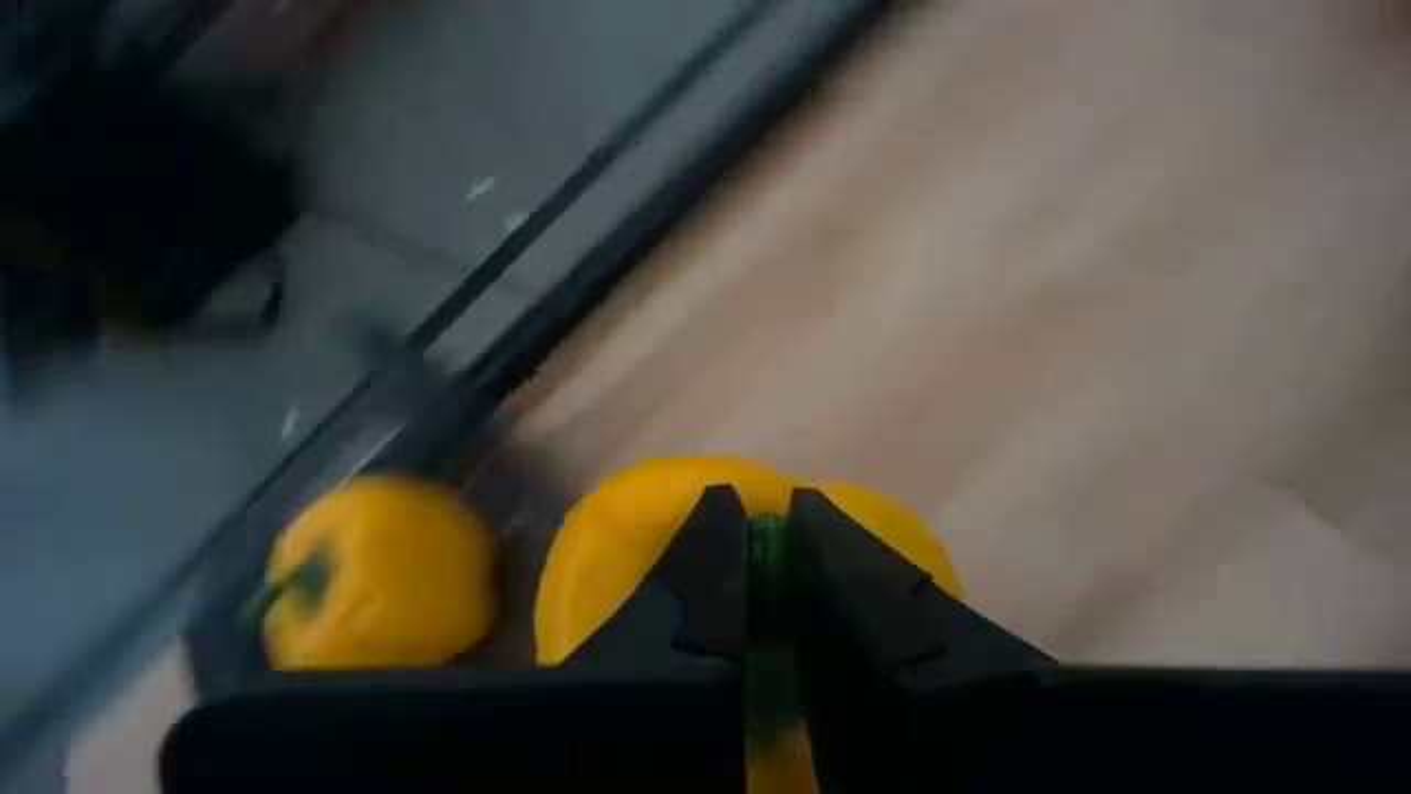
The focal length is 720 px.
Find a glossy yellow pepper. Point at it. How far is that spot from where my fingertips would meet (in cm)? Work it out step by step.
Where the fingertips would meet: at (777, 528), depth: about 11.0 cm
Glossy yellow pepper: at (380, 587), depth: about 24.7 cm
Forward = object depth - fingertip depth = 24.7 - 11.0 = 13.7 cm
Right of the fingertips: about -12.5 cm
Down from the fingertips: about 4.5 cm
Distance = sqrt(forward^2 + right^2 + down^2) = sqrt(13.7^2 + (-12.5)^2 + 4.5^2) = 19.1 cm
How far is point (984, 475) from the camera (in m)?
0.265
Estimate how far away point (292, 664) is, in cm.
24.6
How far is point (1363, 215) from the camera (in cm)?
25.3
